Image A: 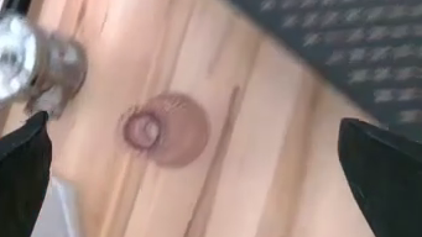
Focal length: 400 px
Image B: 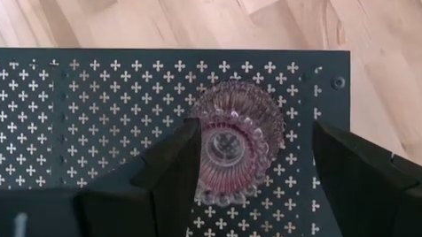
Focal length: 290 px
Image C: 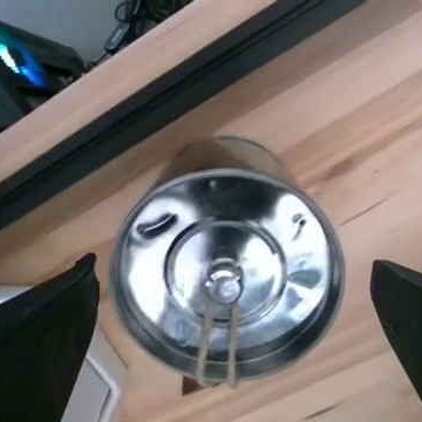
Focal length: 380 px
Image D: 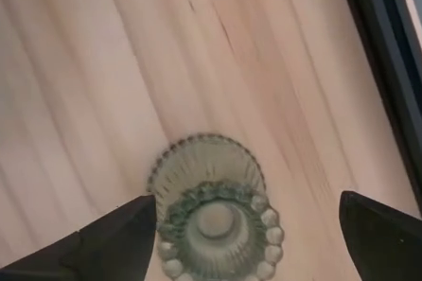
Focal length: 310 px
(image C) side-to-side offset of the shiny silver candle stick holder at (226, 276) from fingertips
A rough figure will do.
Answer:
Left by 4 mm.
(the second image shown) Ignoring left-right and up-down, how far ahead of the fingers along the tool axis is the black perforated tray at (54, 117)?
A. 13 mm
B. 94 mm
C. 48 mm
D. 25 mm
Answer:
B. 94 mm
